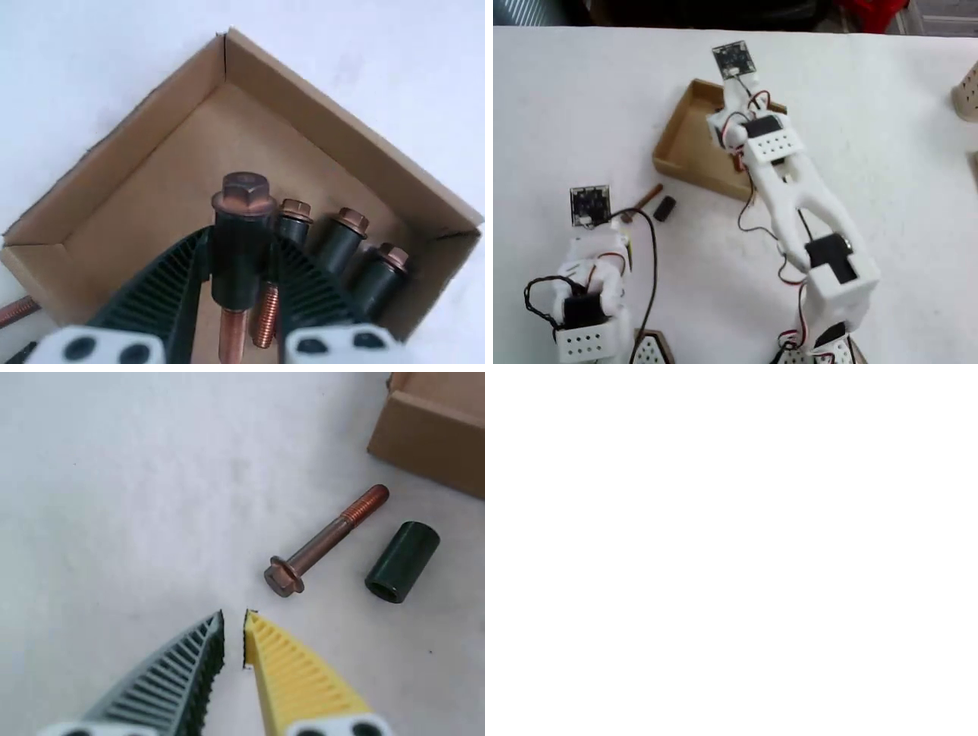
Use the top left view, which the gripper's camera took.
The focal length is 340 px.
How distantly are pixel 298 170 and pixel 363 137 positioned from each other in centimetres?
4.8

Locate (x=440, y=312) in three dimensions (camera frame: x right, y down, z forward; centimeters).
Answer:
(10.5, 7.2, 18.9)

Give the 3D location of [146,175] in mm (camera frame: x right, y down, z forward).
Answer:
(-62, -4, 207)

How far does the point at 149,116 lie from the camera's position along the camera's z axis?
0.178m

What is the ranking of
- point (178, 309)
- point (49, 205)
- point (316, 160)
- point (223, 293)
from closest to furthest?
point (178, 309), point (223, 293), point (49, 205), point (316, 160)

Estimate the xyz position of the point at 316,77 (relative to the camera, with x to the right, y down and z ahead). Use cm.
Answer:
(4.4, -6.9, 22.5)

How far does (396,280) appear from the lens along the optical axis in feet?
0.563

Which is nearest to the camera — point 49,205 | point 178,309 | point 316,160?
point 178,309

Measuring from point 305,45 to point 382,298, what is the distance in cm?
16.6

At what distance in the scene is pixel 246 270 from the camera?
0.396ft

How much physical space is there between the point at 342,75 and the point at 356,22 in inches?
1.71

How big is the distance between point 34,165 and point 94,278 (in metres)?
0.083

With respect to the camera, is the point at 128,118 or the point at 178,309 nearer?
the point at 178,309

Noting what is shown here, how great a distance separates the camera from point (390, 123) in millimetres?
217

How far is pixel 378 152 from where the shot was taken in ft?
0.556

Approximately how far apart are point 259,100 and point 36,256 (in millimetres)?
149

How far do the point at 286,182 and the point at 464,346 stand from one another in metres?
0.131

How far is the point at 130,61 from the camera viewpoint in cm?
23.1

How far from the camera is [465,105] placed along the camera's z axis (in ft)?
0.722

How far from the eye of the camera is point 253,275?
0.402 ft

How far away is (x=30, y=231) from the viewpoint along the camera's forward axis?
162mm

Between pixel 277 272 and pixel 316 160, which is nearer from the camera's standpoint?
pixel 277 272
